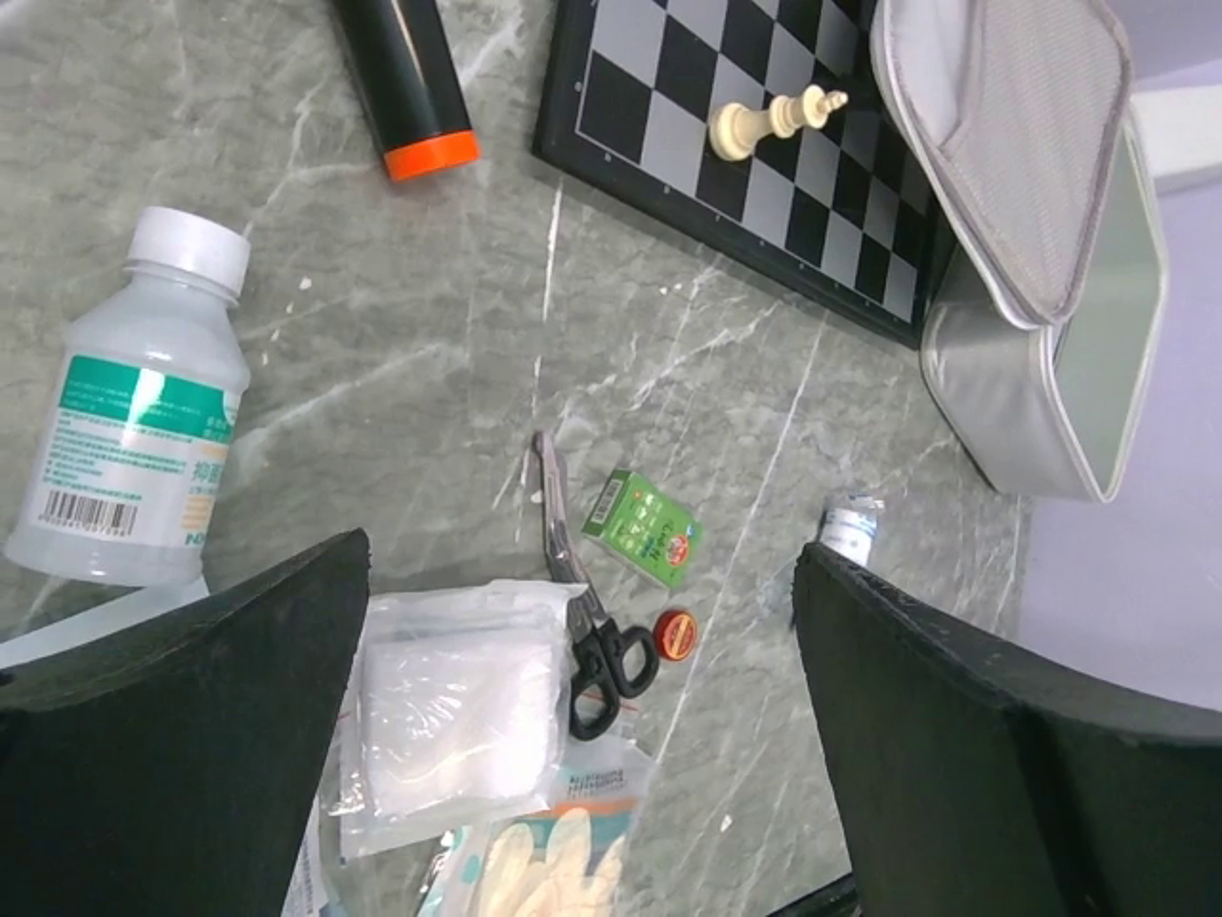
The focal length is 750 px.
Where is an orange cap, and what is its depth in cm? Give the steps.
Location: (447, 151)
Opposite edges: (386, 167), (476, 143)
Span in pixels = sqrt((476 - 386)^2 + (167 - 143)^2) = 93 px
Real span: about 3.2 cm
Depth = focal length * real span / span in pixels = 750 * 3.2 / 93 = 25.8 cm
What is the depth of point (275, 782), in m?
0.11
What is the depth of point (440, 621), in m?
0.28
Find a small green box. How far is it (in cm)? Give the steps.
Location: (638, 524)
Opposite edges: (626, 558), (665, 498)
Span in pixels = sqrt((665 - 626)^2 + (558 - 498)^2) = 72 px
Real span: about 3.5 cm
Depth = focal length * real span / span in pixels = 750 * 3.5 / 72 = 36.5 cm
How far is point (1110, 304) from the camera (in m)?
0.71
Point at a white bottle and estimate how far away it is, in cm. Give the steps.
Location: (155, 377)
Opposite edges: (97, 579), (201, 218)
Span in pixels = sqrt((201 - 97)^2 + (579 - 218)^2) = 376 px
Real span: about 9.8 cm
Depth = focal length * real span / span in pixels = 750 * 9.8 / 376 = 19.5 cm
